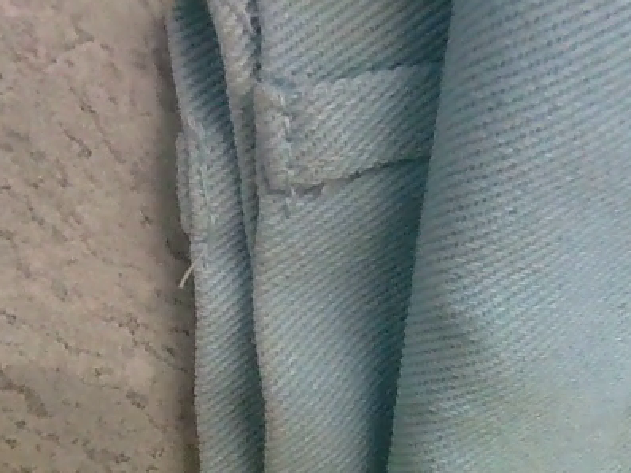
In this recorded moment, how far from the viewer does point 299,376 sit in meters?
0.08

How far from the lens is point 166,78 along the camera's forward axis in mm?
81

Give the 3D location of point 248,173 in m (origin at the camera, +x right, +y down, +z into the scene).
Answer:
(-0.009, -0.008, 0.081)

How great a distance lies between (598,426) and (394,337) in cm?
3.6

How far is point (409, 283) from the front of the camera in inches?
3.28

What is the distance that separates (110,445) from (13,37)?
54 millimetres

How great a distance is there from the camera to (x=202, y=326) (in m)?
0.09

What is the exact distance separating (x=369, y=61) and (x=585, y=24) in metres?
0.02

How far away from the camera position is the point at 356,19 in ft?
0.25

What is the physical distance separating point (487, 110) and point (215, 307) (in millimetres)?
42

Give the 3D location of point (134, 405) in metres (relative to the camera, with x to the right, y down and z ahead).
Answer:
(-0.025, 0.024, 0.084)

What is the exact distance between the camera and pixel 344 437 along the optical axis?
0.276ft

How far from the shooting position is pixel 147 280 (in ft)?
0.27

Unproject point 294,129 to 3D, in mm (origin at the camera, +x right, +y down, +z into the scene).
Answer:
(-3, -13, 77)

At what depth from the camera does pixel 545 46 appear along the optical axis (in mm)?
67

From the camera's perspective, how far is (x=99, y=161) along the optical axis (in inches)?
3.08
